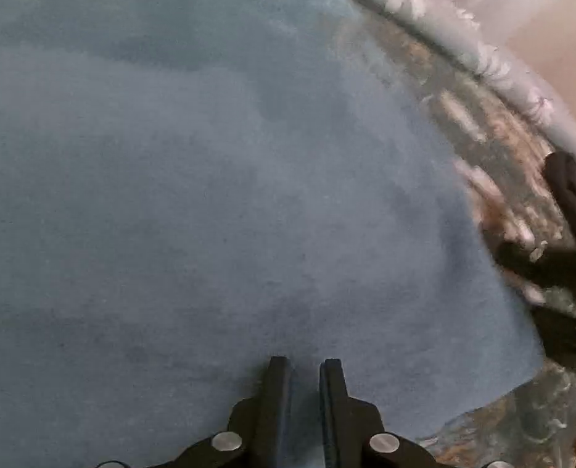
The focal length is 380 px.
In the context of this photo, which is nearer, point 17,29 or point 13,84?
point 13,84

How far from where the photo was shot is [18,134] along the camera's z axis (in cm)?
13.0

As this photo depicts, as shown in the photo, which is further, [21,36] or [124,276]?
[21,36]

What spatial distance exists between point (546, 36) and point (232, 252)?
10.016 ft

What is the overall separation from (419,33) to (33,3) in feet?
1.759

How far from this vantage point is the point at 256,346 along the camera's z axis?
0.135 metres

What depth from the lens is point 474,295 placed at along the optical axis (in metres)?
0.193

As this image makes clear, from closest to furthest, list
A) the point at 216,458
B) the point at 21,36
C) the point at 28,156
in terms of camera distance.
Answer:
the point at 216,458, the point at 28,156, the point at 21,36

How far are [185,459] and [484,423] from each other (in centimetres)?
17.2

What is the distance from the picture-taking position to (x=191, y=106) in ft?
0.591

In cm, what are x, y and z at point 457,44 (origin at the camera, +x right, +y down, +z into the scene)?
(28.5, -33.2, 54.5)

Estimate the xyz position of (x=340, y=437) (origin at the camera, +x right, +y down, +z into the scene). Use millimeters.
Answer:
(12, 48, 80)

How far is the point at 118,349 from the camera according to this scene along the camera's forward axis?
4.48 inches

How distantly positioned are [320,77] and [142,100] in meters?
0.145

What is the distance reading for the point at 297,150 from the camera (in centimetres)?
19.9

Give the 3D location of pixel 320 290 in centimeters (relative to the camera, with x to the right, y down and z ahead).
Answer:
(1.4, 2.4, 15.9)

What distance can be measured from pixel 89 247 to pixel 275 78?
164 millimetres

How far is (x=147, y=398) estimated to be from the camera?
110 mm

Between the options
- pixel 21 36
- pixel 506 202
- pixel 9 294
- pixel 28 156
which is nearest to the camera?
pixel 9 294

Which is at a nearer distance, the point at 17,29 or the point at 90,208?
the point at 90,208

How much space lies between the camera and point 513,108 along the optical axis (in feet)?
2.144

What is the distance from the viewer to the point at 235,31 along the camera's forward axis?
249 mm

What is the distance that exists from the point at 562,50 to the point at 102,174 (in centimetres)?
294.6
